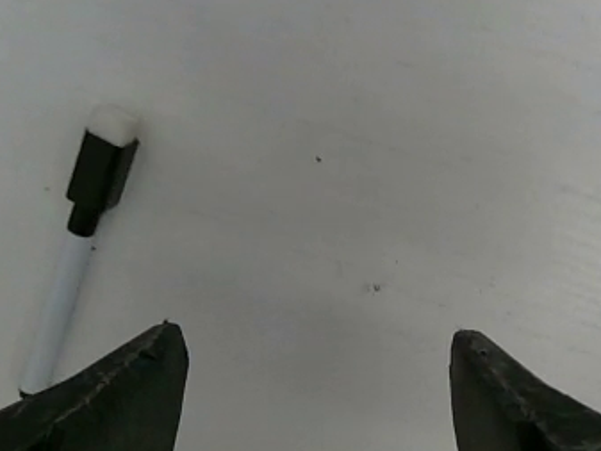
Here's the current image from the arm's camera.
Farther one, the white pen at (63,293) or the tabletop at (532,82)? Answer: The more distant is the white pen.
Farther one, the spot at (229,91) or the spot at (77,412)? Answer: The more distant is the spot at (229,91).
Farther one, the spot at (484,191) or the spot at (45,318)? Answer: The more distant is the spot at (45,318).
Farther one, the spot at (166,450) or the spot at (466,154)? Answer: The more distant is the spot at (466,154).
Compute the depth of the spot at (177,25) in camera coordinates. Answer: It's roughly 20.0 cm from the lens.
